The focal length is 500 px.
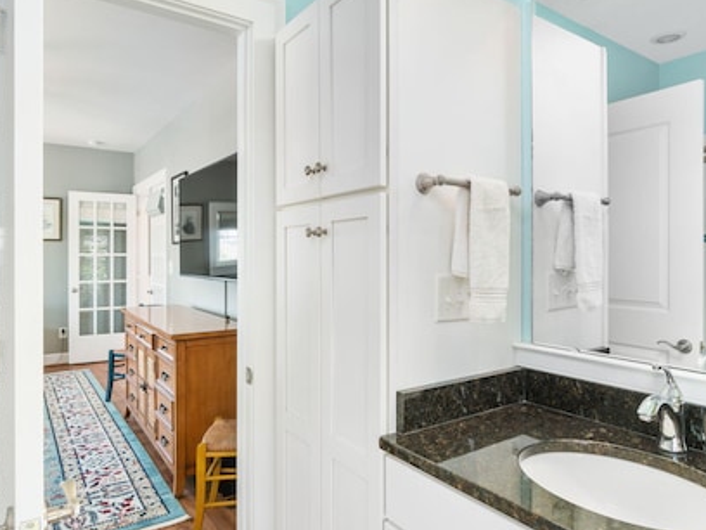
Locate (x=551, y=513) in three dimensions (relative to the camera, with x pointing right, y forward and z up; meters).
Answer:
(0.34, 0.86, -0.43)

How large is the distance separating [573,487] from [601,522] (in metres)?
0.34

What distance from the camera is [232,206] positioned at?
3435 mm

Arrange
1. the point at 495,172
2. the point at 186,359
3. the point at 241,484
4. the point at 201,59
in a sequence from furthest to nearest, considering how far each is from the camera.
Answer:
the point at 201,59
the point at 186,359
the point at 241,484
the point at 495,172

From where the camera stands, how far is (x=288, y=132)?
5.42 feet

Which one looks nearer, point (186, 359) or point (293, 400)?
point (293, 400)

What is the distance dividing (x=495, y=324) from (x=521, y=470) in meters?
0.49

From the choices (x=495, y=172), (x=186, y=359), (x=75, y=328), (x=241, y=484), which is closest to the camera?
(x=495, y=172)

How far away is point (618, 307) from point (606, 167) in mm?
393

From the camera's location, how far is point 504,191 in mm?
1291

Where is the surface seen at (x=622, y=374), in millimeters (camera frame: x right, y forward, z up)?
(696, 1275, -282)

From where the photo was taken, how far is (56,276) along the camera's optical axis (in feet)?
19.6

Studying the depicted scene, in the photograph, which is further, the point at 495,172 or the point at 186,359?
the point at 186,359

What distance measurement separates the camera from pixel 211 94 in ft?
13.1

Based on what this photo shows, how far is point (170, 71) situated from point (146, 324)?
186cm

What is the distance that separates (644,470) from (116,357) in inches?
178

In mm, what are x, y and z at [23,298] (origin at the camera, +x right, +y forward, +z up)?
(-451, 703, -45)

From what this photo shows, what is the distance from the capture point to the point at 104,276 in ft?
20.2

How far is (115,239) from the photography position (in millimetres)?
6248

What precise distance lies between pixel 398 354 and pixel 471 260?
0.30 m

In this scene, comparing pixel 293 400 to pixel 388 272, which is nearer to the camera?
pixel 388 272

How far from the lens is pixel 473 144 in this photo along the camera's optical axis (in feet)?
4.55

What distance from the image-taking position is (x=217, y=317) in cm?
370
